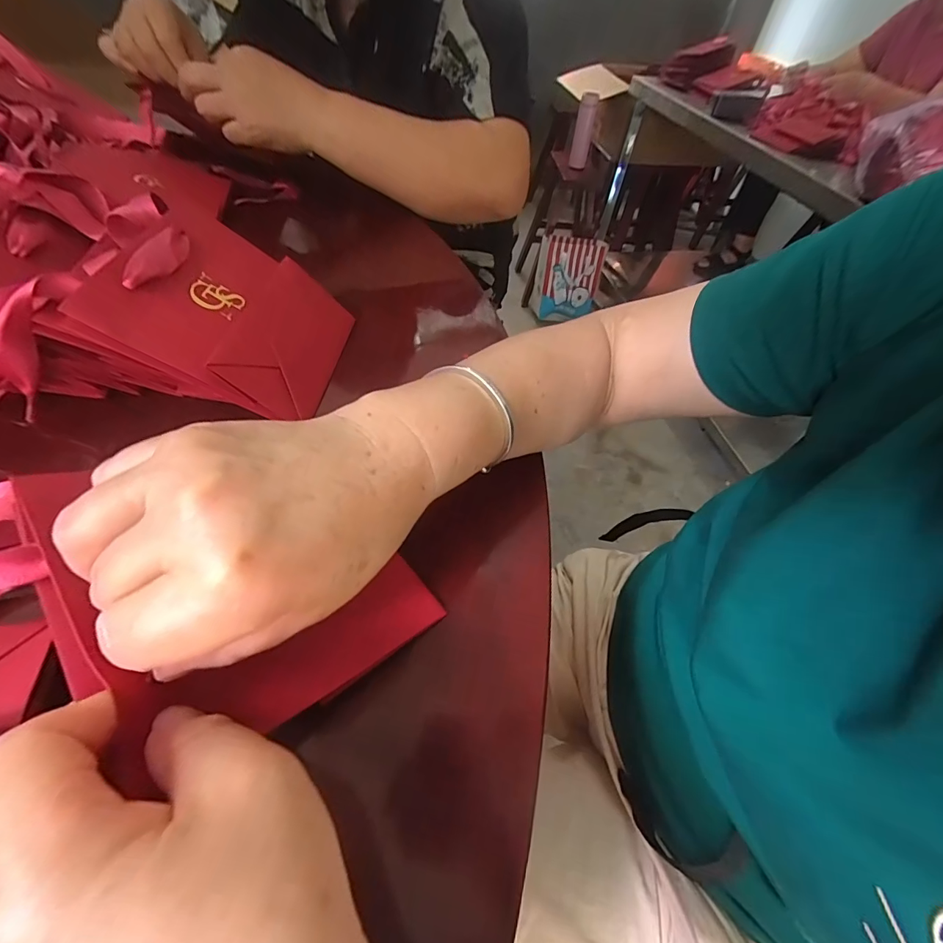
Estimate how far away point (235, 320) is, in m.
0.291
